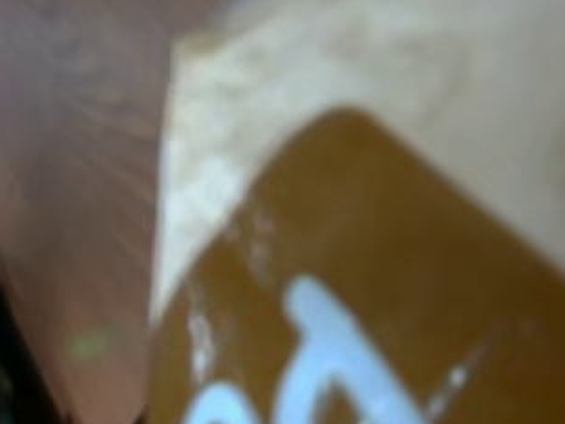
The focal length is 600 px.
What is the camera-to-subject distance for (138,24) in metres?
0.27

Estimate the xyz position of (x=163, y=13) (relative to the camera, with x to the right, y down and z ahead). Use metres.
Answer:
(-0.052, -0.087, 0.254)

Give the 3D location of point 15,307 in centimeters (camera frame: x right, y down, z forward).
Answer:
(-18.1, 6.5, 40.6)

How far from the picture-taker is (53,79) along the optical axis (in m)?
0.33

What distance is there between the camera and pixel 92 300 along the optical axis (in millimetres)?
325

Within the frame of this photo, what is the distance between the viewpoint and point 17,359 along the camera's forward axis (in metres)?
0.39

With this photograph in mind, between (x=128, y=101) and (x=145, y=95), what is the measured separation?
0.049ft

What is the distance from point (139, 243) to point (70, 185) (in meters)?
0.07

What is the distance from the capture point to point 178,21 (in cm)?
24.7

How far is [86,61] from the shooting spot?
306 millimetres

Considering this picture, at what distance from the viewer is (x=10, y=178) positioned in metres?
0.39

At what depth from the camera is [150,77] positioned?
0.870ft

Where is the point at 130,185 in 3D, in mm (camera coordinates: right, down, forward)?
(-73, -13, 287)

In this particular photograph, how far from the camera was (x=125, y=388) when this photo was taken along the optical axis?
1.013ft
